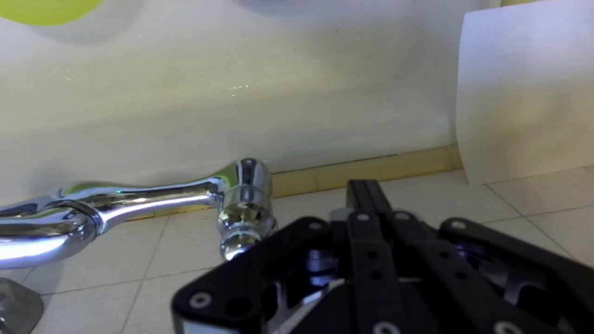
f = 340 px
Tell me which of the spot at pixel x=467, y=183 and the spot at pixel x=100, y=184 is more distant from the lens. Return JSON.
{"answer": "spot at pixel x=467, y=183"}
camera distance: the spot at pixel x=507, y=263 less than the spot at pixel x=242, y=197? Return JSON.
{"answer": true}
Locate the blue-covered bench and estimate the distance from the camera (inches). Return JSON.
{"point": null, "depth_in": null}
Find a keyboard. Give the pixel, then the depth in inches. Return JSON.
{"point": null, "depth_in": null}
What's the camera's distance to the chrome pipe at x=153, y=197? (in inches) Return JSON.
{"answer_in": 8.3}
